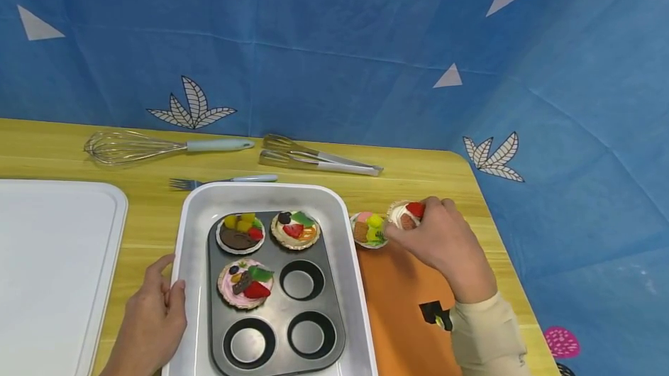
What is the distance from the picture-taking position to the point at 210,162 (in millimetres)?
618

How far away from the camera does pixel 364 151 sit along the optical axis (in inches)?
28.82

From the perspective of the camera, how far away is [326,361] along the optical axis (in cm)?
46.1

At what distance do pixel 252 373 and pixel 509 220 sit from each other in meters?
0.614

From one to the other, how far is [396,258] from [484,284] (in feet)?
0.729

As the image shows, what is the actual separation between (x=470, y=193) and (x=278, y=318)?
47.5 centimetres

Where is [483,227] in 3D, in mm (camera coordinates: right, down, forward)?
(284, 86, 694)

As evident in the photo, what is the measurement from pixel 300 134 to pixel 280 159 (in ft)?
0.278

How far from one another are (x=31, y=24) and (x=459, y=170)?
77.5 centimetres

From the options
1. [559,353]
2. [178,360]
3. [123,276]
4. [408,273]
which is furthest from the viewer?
[559,353]

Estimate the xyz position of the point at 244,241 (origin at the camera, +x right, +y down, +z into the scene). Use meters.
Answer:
(-0.131, 0.086, 0.486)

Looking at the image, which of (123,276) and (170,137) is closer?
(123,276)

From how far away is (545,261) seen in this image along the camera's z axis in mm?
692

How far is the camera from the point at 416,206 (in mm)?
490

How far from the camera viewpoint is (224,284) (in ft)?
1.474

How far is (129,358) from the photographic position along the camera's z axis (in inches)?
13.17

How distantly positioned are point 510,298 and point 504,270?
6.1 cm

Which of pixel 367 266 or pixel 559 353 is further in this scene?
pixel 559 353

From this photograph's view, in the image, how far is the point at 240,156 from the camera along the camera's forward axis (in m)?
0.641

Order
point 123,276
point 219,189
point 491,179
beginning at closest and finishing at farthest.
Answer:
point 123,276 < point 219,189 < point 491,179

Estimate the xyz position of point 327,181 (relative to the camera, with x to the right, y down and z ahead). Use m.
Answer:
(-0.015, -0.014, 0.657)

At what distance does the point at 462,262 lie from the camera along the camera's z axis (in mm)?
387
